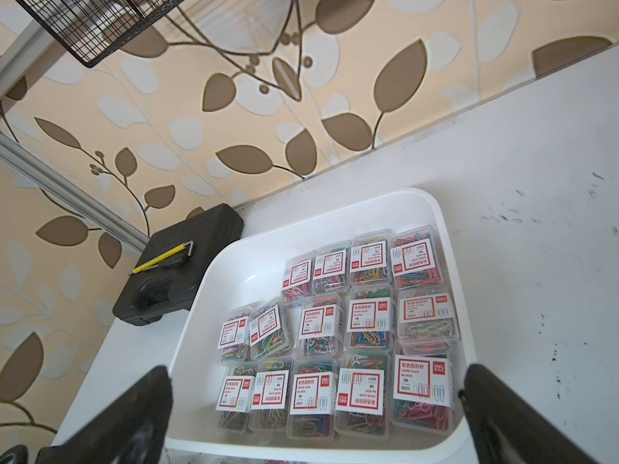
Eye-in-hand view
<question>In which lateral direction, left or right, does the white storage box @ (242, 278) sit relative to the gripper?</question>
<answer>left</answer>
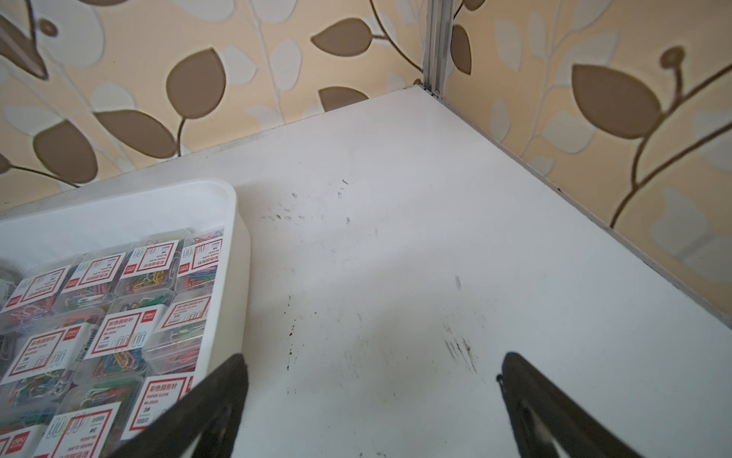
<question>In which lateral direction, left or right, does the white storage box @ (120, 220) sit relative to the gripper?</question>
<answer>left</answer>
